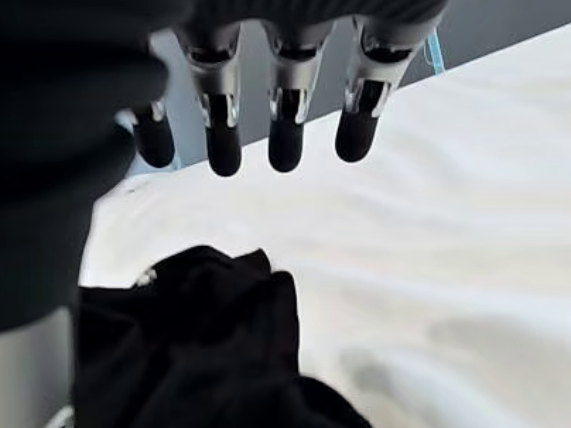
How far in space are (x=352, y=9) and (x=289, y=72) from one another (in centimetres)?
7.8

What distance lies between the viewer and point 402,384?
0.628 ft

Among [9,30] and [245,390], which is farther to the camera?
[245,390]

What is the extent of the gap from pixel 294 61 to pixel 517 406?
156 millimetres

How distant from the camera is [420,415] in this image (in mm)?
176

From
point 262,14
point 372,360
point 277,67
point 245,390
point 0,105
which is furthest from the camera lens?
point 372,360

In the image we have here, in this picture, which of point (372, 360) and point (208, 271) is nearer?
point (208, 271)

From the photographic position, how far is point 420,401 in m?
0.18

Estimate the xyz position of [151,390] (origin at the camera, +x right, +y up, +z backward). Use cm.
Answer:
(-3.2, -4.3, -10.3)

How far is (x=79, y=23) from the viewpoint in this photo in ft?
0.18

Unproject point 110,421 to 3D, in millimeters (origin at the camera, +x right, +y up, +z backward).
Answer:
(-38, -45, -91)

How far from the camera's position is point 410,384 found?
19.0 cm

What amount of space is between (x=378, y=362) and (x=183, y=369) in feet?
0.41

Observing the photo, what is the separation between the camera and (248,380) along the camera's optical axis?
0.12m

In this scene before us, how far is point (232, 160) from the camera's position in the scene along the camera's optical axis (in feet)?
0.65

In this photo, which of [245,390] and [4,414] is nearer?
[4,414]

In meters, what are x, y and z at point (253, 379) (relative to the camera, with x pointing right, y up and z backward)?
(-0.009, -0.045, -0.117)

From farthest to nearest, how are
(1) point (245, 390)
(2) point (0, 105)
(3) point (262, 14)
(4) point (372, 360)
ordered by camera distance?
(4) point (372, 360), (1) point (245, 390), (3) point (262, 14), (2) point (0, 105)

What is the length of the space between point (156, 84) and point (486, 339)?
0.624ft

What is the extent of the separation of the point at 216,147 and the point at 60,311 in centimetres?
13.6

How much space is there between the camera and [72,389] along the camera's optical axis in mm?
73

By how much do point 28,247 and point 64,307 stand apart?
0.01 m

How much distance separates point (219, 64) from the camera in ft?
0.56
